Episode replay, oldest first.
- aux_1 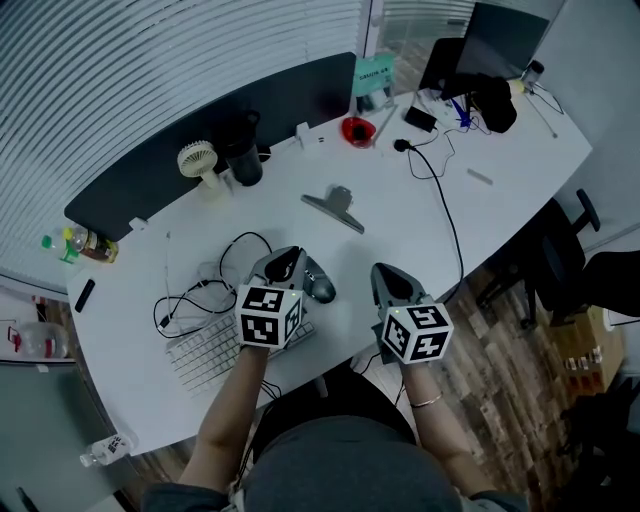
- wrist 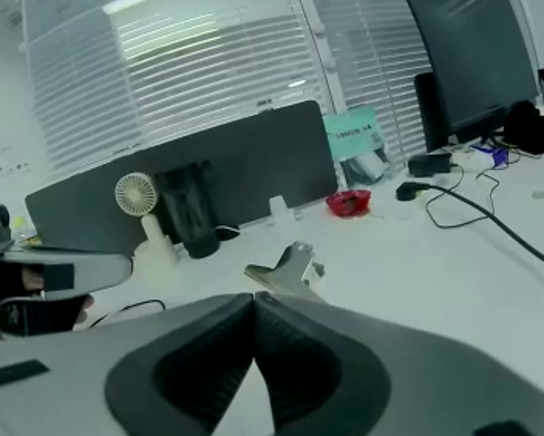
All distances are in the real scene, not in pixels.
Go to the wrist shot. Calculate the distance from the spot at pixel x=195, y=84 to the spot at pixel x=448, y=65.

As the crow flies, the spot at pixel x=195, y=84 to the spot at pixel x=448, y=65 is 61.4 centimeters.

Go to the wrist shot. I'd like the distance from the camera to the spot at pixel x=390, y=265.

From where the picture was taken, the spot at pixel x=390, y=265 is about 30.3 centimeters away.

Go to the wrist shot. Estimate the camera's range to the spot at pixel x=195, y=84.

Relative to the camera, the spot at pixel x=195, y=84 sits at a depth of 48.8 centimeters.

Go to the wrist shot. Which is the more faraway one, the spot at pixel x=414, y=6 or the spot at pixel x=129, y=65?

Between the spot at pixel x=414, y=6 and the spot at pixel x=129, y=65, the more distant from the lens is the spot at pixel x=129, y=65.

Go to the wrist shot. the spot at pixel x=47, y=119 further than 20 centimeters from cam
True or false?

True.

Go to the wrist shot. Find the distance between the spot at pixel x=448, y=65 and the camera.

The distance from the camera to the spot at pixel x=448, y=65 is 40.7 centimeters.

